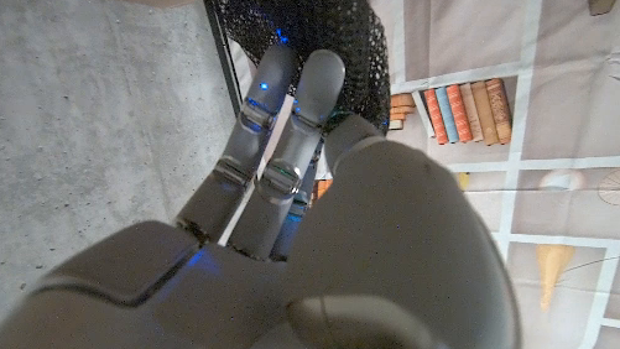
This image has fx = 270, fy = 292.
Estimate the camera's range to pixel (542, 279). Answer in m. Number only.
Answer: 0.563
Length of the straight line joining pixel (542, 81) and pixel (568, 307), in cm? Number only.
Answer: 42.1
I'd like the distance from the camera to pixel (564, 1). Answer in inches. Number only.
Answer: 17.4
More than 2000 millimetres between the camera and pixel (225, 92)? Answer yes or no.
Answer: no
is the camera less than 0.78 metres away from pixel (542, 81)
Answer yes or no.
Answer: yes
